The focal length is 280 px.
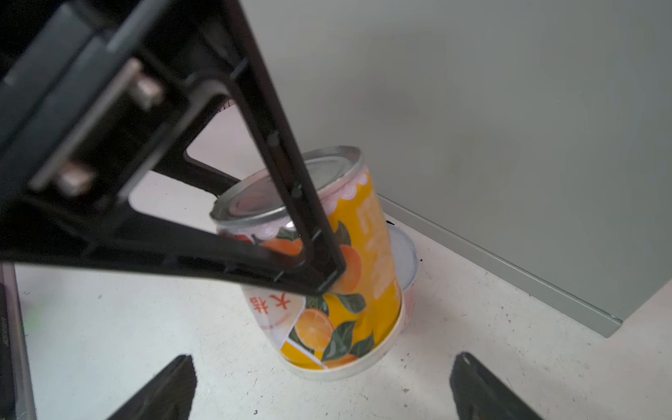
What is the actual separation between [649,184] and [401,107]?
0.16m

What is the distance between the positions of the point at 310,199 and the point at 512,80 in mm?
169

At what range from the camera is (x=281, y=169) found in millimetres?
72

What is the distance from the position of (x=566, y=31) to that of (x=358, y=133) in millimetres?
183

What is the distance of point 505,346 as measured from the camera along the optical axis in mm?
229

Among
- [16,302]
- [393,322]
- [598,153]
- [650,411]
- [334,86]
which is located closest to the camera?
[393,322]

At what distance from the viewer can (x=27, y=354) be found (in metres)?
0.27

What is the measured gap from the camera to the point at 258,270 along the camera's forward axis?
3.21 inches

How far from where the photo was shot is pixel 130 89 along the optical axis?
49 millimetres

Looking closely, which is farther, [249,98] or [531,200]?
[531,200]

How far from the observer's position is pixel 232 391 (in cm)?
22.7

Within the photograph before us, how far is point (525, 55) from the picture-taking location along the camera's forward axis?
6.56 inches

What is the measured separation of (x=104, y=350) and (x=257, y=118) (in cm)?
32.7

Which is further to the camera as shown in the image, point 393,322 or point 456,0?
point 456,0

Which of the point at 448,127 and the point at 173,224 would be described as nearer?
the point at 173,224

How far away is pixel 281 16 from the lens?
11.54 inches

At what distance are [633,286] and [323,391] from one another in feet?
0.74

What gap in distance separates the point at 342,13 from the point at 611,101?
7.62 inches

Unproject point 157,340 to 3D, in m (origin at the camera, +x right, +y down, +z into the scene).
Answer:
(-0.176, 0.120, 0.266)

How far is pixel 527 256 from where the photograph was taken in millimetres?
239

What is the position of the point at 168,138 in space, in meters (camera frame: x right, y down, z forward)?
(-0.036, -0.014, 0.058)

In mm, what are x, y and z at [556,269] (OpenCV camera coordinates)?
(171, 44, 228)

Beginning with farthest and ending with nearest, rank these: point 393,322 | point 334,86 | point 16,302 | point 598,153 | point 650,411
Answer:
point 16,302, point 334,86, point 650,411, point 598,153, point 393,322
